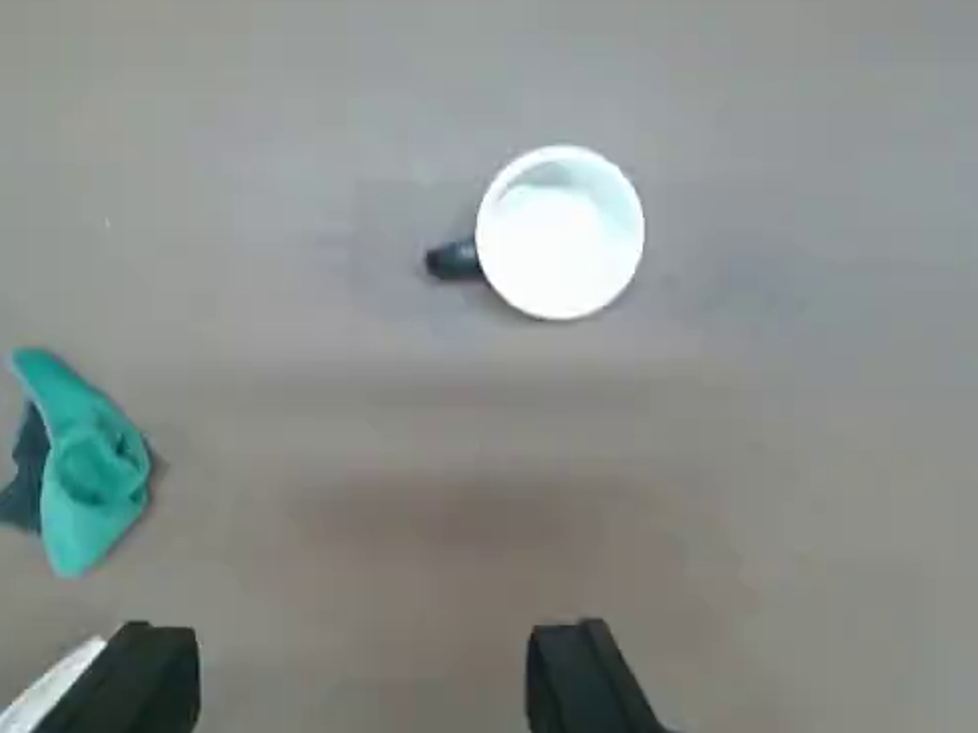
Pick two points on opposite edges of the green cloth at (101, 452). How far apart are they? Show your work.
Actual span ≈ 6.4 cm
Edge pixels: (44, 463), (144, 445)
Span in pixels = √((144 − 44)² + (463 − 445)²) = 102 px
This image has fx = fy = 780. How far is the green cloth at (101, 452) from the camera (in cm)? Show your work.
Depth = focal length × actual span ÷ span in pixels = 780 × 6.4 ÷ 102 = 48.9 cm
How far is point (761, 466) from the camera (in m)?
0.54
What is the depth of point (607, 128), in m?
0.51
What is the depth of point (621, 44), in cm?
49.8
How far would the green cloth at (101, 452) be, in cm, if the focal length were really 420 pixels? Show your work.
Depth = focal length × actual span ÷ span in pixels = 420 × 6.4 ÷ 102 = 26.4 cm
